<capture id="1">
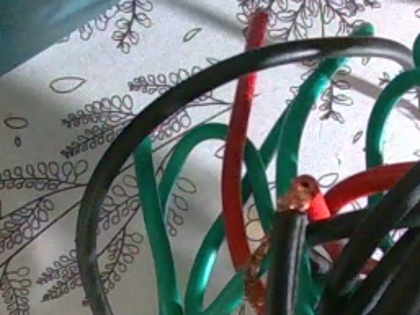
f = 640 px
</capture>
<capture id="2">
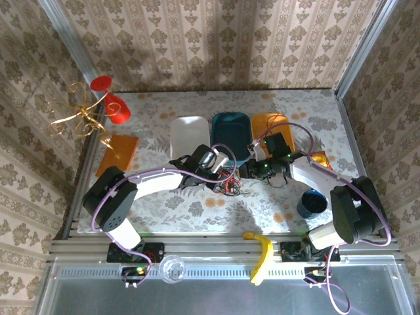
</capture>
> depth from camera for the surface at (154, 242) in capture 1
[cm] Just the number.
12.4
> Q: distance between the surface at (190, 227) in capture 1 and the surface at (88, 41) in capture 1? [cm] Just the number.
4.6
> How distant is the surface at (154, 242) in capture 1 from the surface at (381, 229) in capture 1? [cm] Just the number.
6.2
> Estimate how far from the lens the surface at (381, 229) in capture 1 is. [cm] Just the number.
7.0
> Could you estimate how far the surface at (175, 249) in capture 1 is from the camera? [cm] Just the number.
13.7
